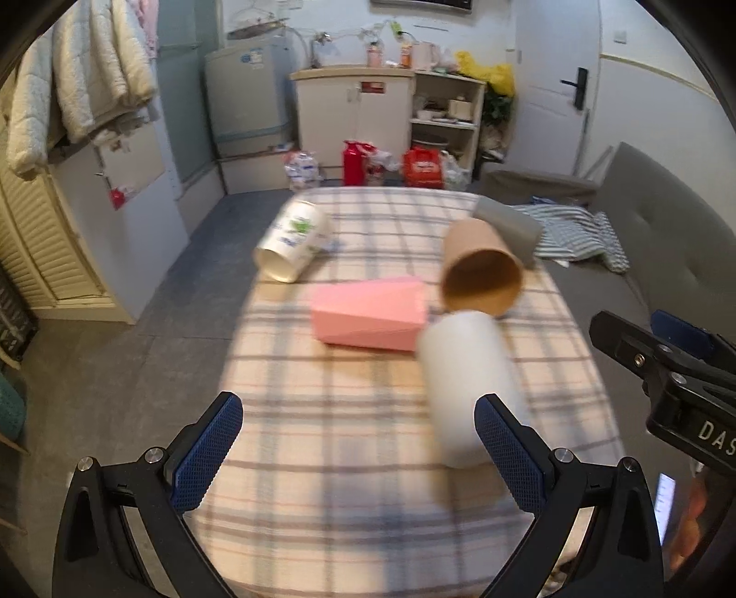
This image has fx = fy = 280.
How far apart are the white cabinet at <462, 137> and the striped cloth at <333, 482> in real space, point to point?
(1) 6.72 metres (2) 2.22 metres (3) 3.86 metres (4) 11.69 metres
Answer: 2
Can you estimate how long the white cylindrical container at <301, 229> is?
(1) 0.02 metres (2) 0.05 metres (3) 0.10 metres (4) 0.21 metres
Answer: 3
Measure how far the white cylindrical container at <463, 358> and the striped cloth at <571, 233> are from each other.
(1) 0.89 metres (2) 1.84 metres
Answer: 1
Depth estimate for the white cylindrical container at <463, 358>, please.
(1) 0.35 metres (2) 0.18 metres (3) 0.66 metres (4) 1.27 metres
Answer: 2
